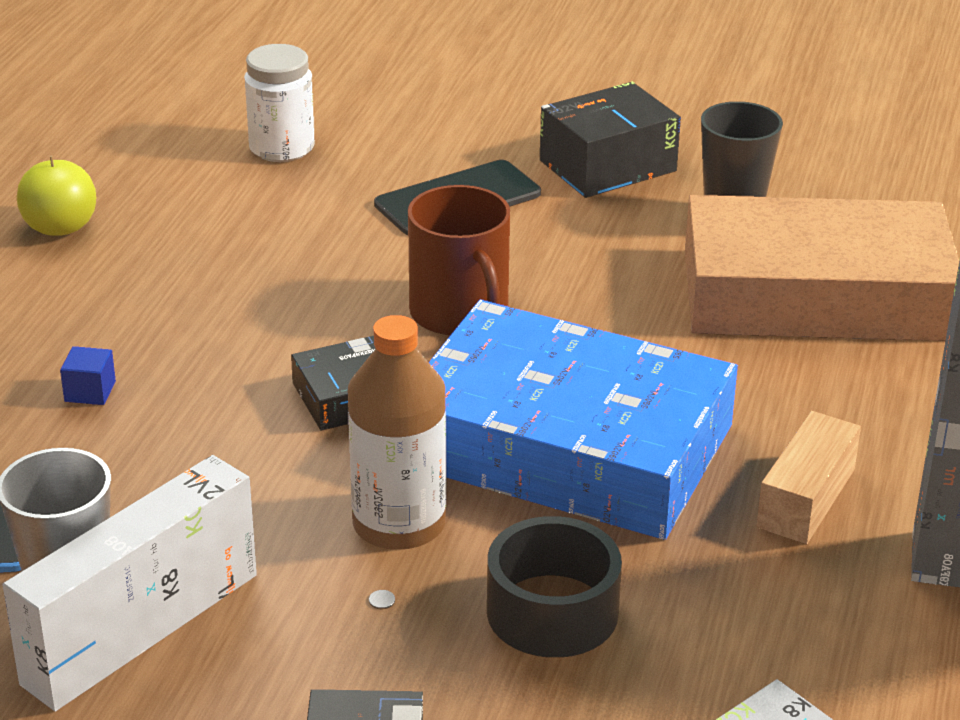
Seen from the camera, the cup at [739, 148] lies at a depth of 1.75 meters.
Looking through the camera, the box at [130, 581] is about 1.32 meters away.
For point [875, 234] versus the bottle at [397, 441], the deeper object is point [875, 234].
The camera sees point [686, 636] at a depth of 1.38 meters.
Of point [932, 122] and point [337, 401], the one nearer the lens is point [337, 401].
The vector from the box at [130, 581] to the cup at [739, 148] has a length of 0.70 meters.
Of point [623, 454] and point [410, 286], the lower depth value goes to point [623, 454].
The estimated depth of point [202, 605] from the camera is 1.39 meters.
